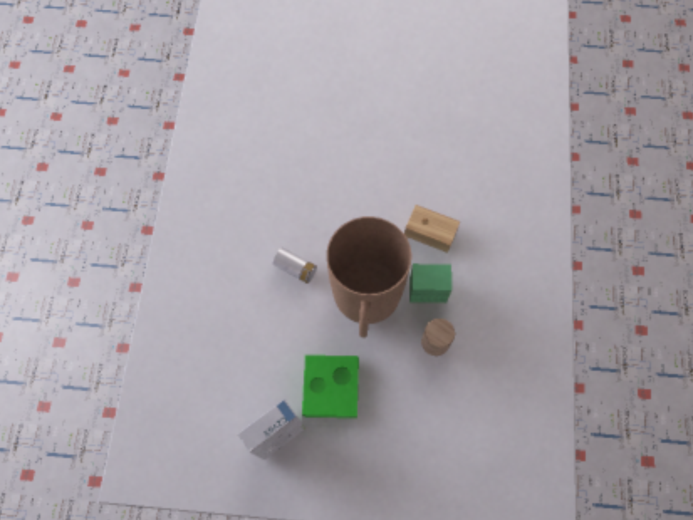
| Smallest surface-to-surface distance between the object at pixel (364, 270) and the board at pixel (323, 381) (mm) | 26 |
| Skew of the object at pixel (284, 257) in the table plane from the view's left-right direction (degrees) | 30 |
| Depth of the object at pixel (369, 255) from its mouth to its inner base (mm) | 120 |
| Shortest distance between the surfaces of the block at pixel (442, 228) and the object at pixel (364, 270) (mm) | 47 |
